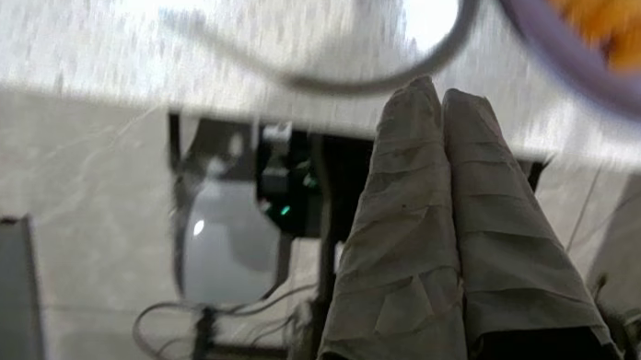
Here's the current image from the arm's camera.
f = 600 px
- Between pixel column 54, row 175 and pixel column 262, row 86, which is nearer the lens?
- It looks like pixel column 262, row 86 is nearer.
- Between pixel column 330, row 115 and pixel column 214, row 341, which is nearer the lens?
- It looks like pixel column 330, row 115 is nearer.
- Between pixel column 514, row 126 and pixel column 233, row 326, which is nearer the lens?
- It looks like pixel column 514, row 126 is nearer.
